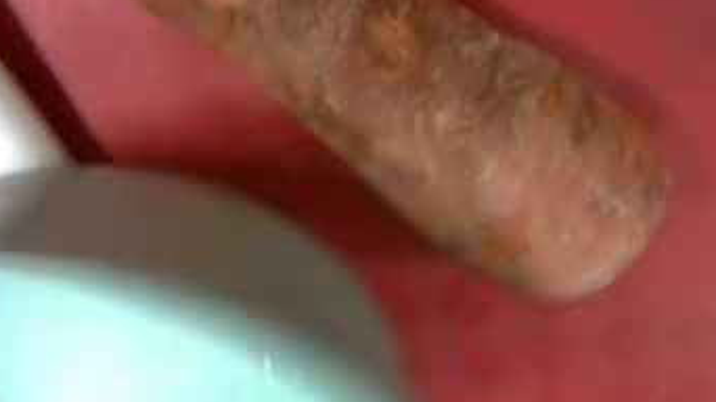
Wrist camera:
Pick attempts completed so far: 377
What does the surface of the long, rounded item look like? Rough, with mottled brown patches
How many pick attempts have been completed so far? 377 pick attempts
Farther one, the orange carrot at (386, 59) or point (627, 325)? It's point (627, 325).
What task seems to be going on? The gripper seems to be moving in to pick up a carrot.
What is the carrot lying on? A red surface
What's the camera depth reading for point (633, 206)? Around 0.100 metres.
